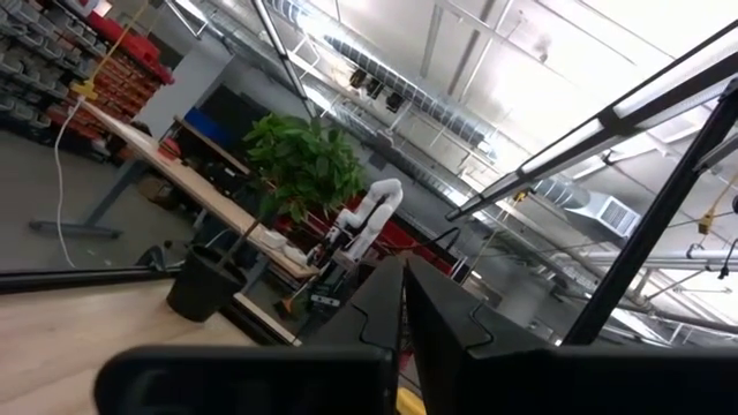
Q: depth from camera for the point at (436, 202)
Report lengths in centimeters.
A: Around 468.0 centimeters.
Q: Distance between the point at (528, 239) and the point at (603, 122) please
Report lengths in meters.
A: Around 2.880 meters.
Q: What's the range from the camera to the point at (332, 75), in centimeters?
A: Around 462.3 centimeters.
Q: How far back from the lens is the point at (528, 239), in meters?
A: Around 4.549 meters.
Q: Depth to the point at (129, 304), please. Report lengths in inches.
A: Around 21.6 inches.
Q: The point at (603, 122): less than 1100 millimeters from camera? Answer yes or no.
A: No.
